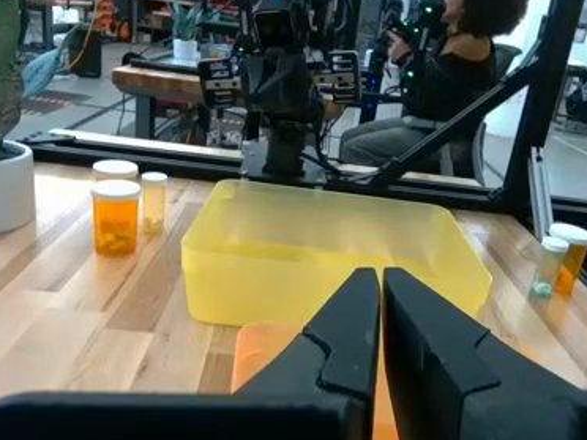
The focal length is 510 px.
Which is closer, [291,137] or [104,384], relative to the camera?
[104,384]

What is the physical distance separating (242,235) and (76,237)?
6.77 inches

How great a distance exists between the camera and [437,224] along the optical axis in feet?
1.853

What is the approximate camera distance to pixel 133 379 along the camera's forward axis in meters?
0.367

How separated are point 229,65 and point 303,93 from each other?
10.9 cm

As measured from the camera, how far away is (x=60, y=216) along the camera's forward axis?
604mm

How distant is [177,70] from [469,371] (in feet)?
6.557

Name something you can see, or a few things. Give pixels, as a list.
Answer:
- person [455,51]

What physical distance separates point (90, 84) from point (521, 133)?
498.8 cm

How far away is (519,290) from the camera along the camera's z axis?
21.72 inches

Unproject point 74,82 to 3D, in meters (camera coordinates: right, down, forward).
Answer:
(-2.084, -1.322, 5.058)

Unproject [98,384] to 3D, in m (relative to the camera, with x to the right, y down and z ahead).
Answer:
(-0.131, 0.111, 0.361)

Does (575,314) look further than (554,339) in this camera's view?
Yes

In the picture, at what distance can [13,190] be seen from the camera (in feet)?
1.781

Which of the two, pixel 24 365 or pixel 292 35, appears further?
pixel 292 35

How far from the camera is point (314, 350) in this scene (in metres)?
0.069

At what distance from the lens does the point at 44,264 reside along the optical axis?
502 mm

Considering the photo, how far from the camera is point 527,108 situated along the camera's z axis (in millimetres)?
727
